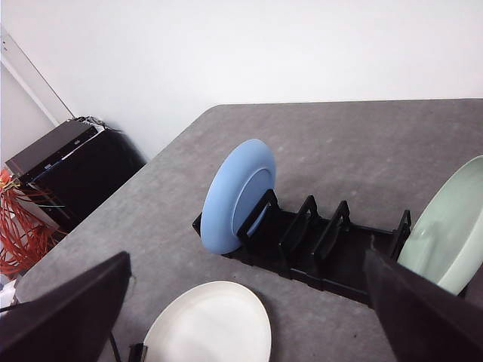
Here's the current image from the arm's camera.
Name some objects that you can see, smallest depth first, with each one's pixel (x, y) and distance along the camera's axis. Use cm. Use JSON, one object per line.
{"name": "white plate", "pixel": [444, 246], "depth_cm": 42.0}
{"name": "blue plate", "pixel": [248, 171], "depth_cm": 50.2}
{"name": "white plate", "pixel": [215, 321], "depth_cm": 51.9}
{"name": "black dish rack", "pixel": [309, 248], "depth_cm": 53.7}
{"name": "black computer case", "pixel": [74, 185], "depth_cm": 169.5}

